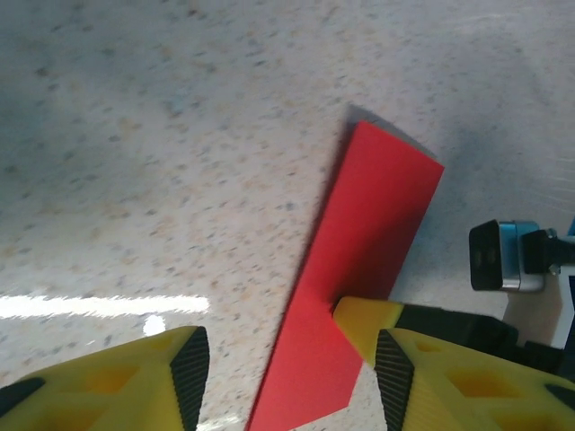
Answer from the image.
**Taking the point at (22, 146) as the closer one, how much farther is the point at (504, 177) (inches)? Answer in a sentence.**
The depth of the point at (504, 177) exceeds that of the point at (22, 146) by 9.0in.

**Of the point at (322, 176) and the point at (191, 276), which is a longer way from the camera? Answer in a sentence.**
Measured from the camera, the farther of the point at (322, 176) and the point at (191, 276) is the point at (322, 176).

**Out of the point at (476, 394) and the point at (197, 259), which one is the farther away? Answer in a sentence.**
For the point at (476, 394) versus the point at (197, 259), the deeper object is the point at (197, 259).

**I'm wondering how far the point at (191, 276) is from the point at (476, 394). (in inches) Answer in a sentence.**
The vector from the point at (476, 394) to the point at (191, 276) has a length of 4.5in.

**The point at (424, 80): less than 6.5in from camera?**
No.

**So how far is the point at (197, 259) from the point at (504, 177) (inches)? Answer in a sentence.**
In the real scene, the point at (197, 259) and the point at (504, 177) are separated by 12.2in, point to point.

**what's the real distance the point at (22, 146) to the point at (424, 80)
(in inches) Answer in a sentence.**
A string stretched from the point at (22, 146) to the point at (424, 80) would measure 8.1in.

